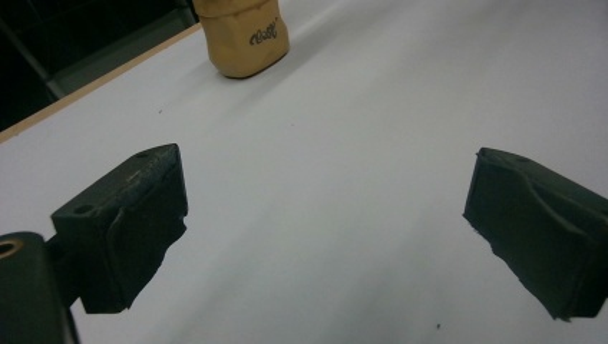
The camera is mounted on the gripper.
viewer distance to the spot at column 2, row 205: 10 inches.
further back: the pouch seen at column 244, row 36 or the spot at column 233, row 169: The pouch seen at column 244, row 36.
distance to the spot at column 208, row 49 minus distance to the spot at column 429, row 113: 4 inches.
